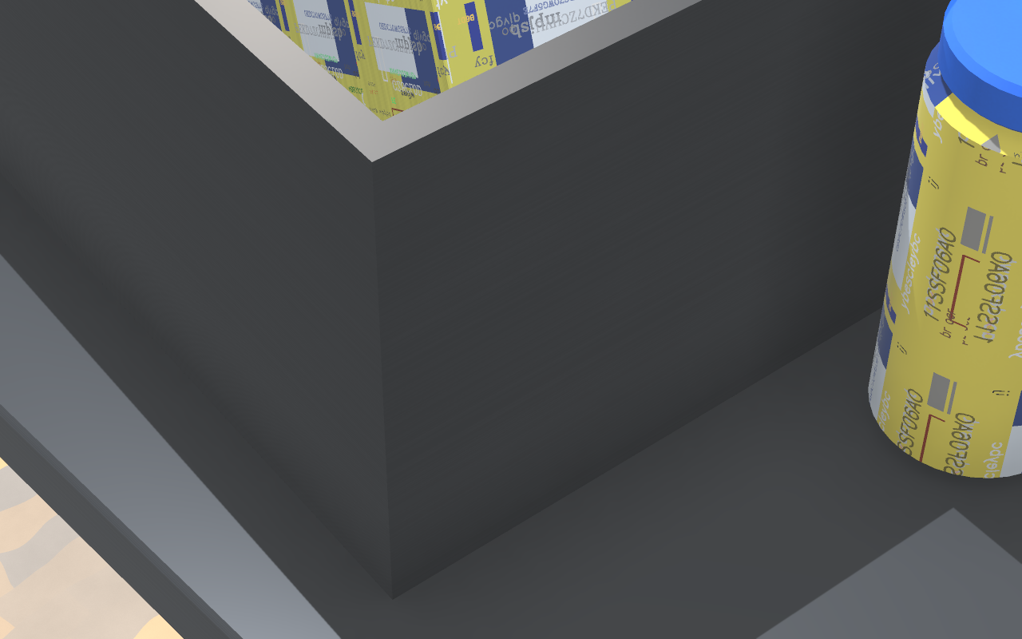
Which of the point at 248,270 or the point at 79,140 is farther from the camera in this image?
the point at 79,140

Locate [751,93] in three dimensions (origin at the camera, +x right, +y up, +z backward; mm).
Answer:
(67, 62, -622)

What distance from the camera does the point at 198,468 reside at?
0.69m

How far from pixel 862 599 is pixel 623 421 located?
8.9 cm

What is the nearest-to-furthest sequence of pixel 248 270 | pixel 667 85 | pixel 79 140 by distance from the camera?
pixel 667 85 → pixel 248 270 → pixel 79 140

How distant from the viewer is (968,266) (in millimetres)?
628

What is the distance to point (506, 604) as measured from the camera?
657mm

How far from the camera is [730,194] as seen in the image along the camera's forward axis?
64.5cm

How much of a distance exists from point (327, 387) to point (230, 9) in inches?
4.38

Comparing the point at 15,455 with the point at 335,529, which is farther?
the point at 15,455

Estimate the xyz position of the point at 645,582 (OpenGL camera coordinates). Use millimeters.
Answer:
(40, -77, -663)

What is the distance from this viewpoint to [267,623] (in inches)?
25.64

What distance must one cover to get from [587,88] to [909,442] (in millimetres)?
181

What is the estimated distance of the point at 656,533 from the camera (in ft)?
2.22

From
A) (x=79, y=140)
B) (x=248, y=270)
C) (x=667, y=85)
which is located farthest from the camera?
(x=79, y=140)

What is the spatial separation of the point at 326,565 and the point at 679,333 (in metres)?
0.12

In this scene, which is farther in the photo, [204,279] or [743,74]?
[204,279]

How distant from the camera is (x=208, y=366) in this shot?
0.70 meters

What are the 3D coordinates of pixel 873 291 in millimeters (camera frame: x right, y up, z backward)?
(118, 9, -734)

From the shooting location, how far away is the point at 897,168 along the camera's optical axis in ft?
2.29

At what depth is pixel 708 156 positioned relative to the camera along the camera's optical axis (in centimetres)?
62.7

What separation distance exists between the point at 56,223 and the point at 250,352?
0.430 ft

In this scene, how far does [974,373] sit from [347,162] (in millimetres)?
211
